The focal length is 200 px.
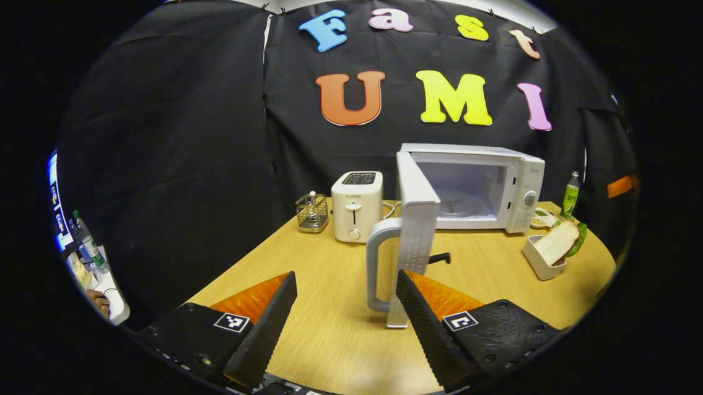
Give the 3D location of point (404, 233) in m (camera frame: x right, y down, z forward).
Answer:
(0.044, 0.033, 0.156)

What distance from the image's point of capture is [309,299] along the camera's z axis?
31.3cm

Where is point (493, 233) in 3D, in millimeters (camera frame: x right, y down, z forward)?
(417, 123, 466)

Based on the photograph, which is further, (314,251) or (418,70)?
(418,70)

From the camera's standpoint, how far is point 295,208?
970 mm

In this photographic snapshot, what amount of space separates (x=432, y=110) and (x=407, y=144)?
0.267 metres

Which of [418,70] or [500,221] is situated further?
[418,70]

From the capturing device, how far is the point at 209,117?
0.583 meters

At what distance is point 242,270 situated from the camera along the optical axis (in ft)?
1.241

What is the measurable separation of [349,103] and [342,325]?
882 mm

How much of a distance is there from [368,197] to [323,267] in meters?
0.207

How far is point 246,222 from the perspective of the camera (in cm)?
80.9

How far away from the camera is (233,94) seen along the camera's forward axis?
24.90 inches

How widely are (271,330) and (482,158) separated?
0.527m

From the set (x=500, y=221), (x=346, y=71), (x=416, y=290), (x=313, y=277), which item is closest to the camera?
(x=416, y=290)

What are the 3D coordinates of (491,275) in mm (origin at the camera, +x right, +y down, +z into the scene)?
(297, 191, 314)

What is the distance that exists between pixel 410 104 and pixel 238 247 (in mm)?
1074

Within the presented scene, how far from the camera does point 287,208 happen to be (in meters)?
0.972

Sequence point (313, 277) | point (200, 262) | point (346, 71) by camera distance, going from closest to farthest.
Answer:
point (313, 277) < point (200, 262) < point (346, 71)

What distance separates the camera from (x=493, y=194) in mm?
484

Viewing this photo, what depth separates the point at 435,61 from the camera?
0.660 metres

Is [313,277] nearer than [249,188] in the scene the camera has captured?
Yes

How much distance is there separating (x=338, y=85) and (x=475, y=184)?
0.745m
